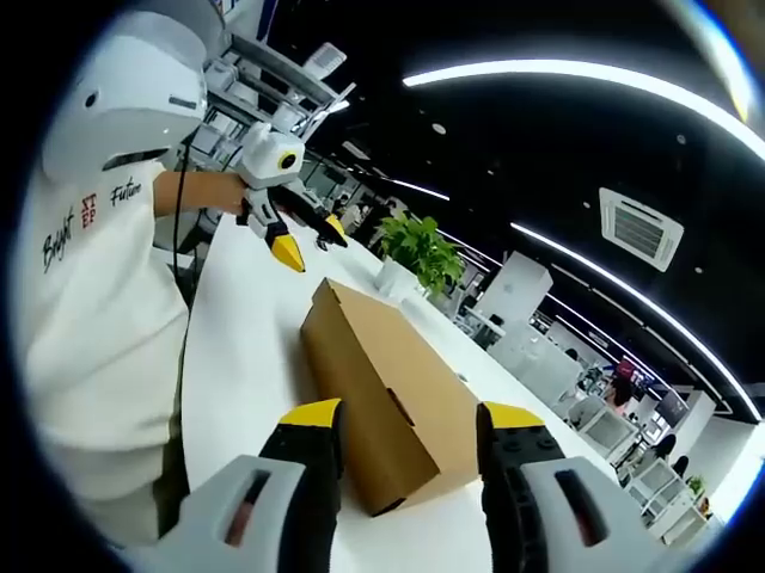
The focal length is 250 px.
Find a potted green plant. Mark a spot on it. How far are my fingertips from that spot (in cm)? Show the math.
Where the fingertips would meet: pixel (423, 393), depth ≈ 12.8 cm
Potted green plant: pixel (420, 251), depth ≈ 88.3 cm
Forward = object depth - fingertip depth = 88.3 - 12.8 = 75.5 cm
Right of the fingertips ≈ 4.9 cm
Down from the fingertips ≈ -19.6 cm
Total distance = sqrt(forward^2 + right^2 + down^2) = sqrt(75.5^2 + 4.9^2 + (-19.6)^2) = 78.2 cm
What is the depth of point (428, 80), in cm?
187.9
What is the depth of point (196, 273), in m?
0.314
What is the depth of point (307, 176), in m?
4.708
